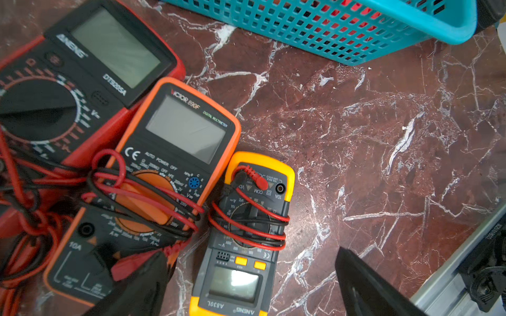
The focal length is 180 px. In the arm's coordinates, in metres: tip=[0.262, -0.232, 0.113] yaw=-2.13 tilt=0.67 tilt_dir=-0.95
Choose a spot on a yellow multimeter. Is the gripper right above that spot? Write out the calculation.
Yellow multimeter: pixel (247, 232)
Going straight down, the gripper lands at: (233, 231)
Error right in the picture ≈ 0.011 m
Error up in the picture ≈ -0.001 m
Picture right, in the arm's axes = (cos(yaw), sin(yaw)) = (cos(-2.13), sin(-2.13)) = (-0.531, -0.848)
Picture up, in the arm's axes = (-sin(yaw), cos(yaw)) = (0.848, -0.531)
Move = error right × picture right + error up × picture up = 0.011 × (-0.531, -0.848) + (-0.001) × (0.848, -0.531) = (-0.007, -0.009) m
Target = tip + move = (0.262, -0.232) + (-0.007, -0.009) = (0.255, -0.241) m
Distance to move = √((-0.007)² + (-0.009)²) = 0.011 m
Lined up (within 0.02 m)? 0.011 < 0.02, so yes
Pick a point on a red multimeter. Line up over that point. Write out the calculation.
Red multimeter: pixel (69, 95)
Going straight down, the gripper lands at: (233, 231)
Error right in the picture ≈ -0.127 m
Error up in the picture ≈ 0.100 m
Picture right, in the arm's axes = (cos(yaw), sin(yaw)) = (cos(-2.13), sin(-2.13)) = (-0.531, -0.848)
Picture up, in the arm's axes = (-sin(yaw), cos(yaw)) = (0.848, -0.531)
Move = error right × picture right + error up × picture up = -0.127 × (-0.531, -0.848) + 0.100 × (0.848, -0.531) = (0.152, 0.055) m
Target = tip + move = (0.262, -0.232) + (0.152, 0.055) = (0.414, -0.177) m
Distance to move = √(0.152² + 0.055²) = 0.162 m
Lined up to begin with (within 0.02 m)? 0.162 ≥ 0.02, so no
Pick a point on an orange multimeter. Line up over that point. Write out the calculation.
Orange multimeter: pixel (169, 163)
Going straight down, the gripper lands at: (233, 231)
Error right in the picture ≈ -0.052 m
Error up in the picture ≈ 0.051 m
Picture right, in the arm's axes = (cos(yaw), sin(yaw)) = (cos(-2.13), sin(-2.13)) = (-0.531, -0.848)
Picture up, in the arm's axes = (-sin(yaw), cos(yaw)) = (0.848, -0.531)
Move = error right × picture right + error up × picture up = -0.052 × (-0.531, -0.848) + 0.051 × (0.848, -0.531) = (0.071, 0.017) m
Target = tip + move = (0.262, -0.232) + (0.071, 0.017) = (0.333, -0.215) m
Distance to move = √(0.071² + 0.017²) = 0.073 m
Lined up to begin with (within 0.02 m)? 0.073 ≥ 0.02, so no
